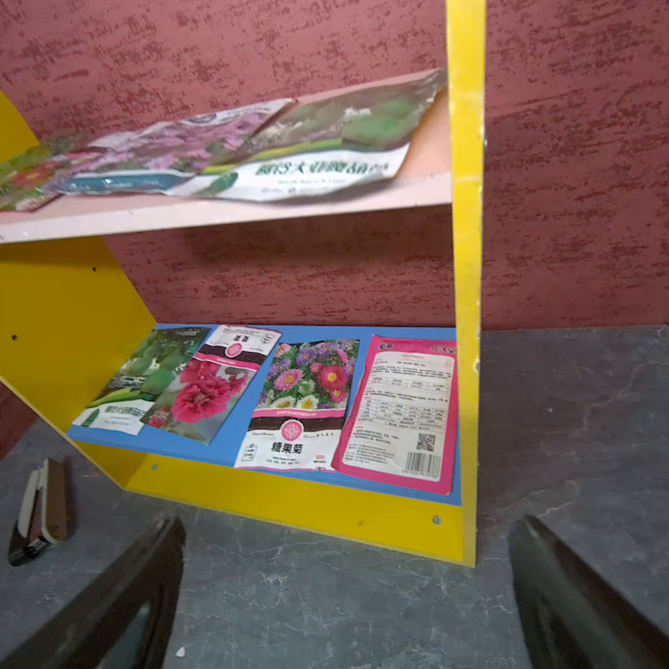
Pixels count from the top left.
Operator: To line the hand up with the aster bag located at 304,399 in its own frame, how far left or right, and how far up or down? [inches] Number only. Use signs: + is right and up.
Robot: [-1.7, -6.8]
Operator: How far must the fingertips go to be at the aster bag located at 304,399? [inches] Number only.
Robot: 13.2
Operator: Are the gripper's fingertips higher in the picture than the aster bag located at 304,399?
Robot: no
